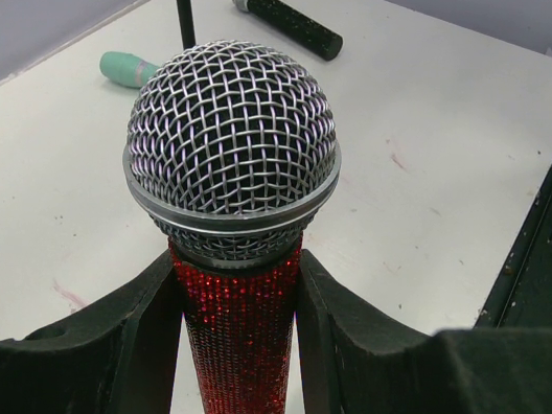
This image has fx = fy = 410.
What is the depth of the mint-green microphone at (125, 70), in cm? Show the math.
Real size ~ 4.6 cm
Edges: (119, 84), (133, 55)
Size in pixels = sqrt((133 - 119)**2 + (84 - 55)**2) = 32 px
Depth = focal length * real size / size in pixels = 410 * 4.6 / 32 = 58.9 cm
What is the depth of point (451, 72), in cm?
61.5
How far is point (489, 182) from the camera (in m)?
0.491
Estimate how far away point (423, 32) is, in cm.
67.9
